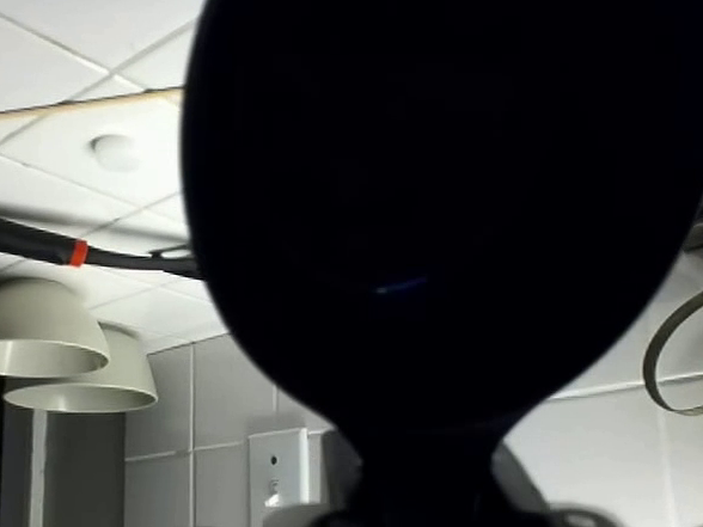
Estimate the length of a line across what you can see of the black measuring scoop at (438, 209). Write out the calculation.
True span ≈ 7.7 cm
Endpoints: (185, 209), (697, 209)
Span in the image = 697 - 185 = 512 px
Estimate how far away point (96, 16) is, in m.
0.377
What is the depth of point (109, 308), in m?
0.799
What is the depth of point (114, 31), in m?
0.389
